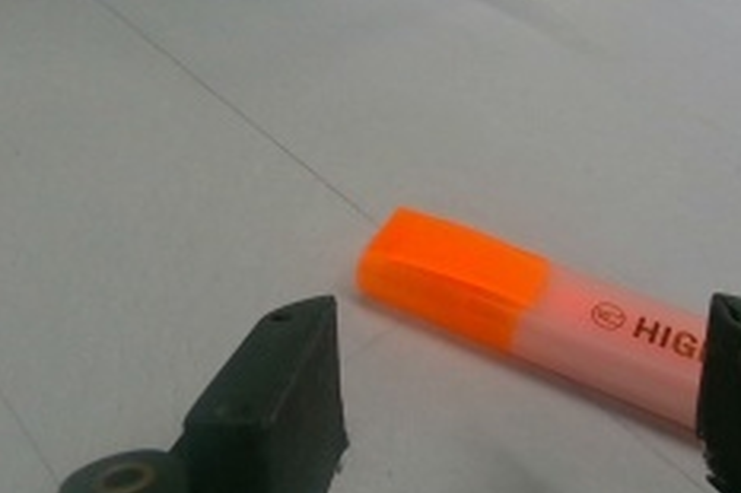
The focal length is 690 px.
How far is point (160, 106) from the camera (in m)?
0.210
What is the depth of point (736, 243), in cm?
18.8
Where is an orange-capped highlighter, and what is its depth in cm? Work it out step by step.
Position in the image: (599, 332)
Opposite edges: (521, 356), (556, 267)
Span in the image = √((556 - 521)² + (356 - 267)²) = 96 px
Actual span ≈ 2.2 cm
Distance from the camera = focal length × actual span / span in the image = 690 × 2.2 / 96 = 15.8 cm
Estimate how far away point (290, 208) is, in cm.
18.5
